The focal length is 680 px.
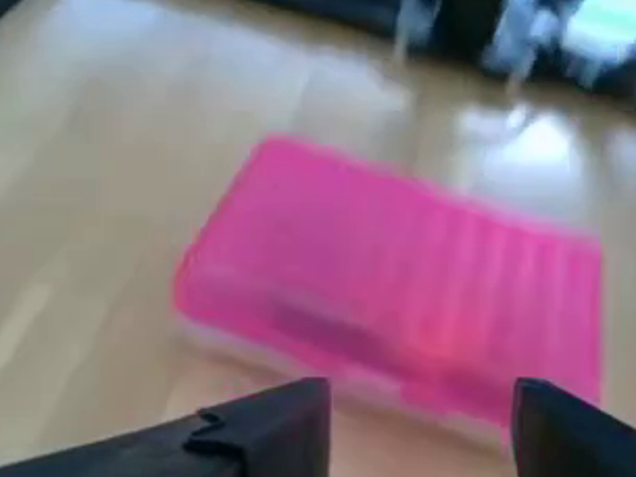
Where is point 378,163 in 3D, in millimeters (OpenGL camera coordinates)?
(44, 54, -496)

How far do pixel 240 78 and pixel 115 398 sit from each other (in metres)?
0.304

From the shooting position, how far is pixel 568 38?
0.617m

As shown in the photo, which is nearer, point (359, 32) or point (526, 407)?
point (526, 407)

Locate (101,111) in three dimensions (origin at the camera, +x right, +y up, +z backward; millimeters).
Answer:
(-151, 88, -483)

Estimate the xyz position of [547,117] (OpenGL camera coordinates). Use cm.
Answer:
(19.8, 10.3, -58.3)

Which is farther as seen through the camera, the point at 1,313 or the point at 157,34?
the point at 157,34

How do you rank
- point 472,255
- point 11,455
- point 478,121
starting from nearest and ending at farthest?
point 11,455 → point 472,255 → point 478,121

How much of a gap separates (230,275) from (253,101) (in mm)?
243

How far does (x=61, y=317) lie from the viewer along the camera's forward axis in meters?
0.350

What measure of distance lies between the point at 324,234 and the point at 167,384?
4.26 inches

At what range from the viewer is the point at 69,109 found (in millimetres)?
479

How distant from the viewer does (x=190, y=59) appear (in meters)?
0.552

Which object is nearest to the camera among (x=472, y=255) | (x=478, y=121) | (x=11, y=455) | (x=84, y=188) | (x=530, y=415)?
(x=530, y=415)

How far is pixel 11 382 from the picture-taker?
318mm

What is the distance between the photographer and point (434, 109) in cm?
56.2

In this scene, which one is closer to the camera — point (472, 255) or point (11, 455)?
point (11, 455)

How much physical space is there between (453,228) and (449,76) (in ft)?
0.931

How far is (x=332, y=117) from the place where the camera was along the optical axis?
1.731 ft

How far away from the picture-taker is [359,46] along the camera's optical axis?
0.615 m

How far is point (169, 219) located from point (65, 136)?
10.4cm

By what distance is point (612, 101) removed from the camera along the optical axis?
0.623m
